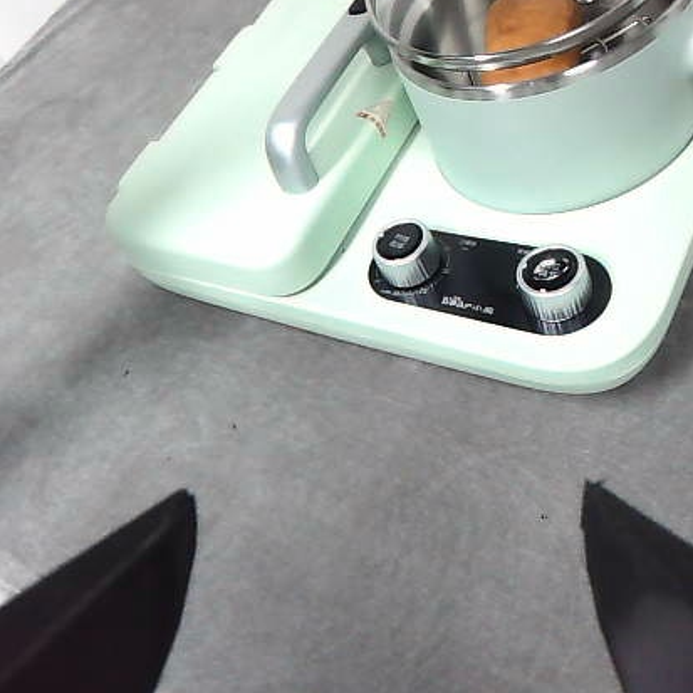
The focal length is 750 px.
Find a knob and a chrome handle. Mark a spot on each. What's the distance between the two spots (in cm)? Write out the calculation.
Knob: at (551, 274), depth ≈ 35.7 cm
Chrome handle: at (353, 32), depth ≈ 43.8 cm
Gap across the image ≈ 17.5 cm
Depth gap = 43.8 - 35.7 = 8.1 cm
Distance = sqrt(gap across the image^2 + depth gap^2) = sqrt(17.5^2 + 8.1^2) = 19.3 cm
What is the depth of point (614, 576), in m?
0.105
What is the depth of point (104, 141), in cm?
71.3
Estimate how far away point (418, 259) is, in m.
0.392
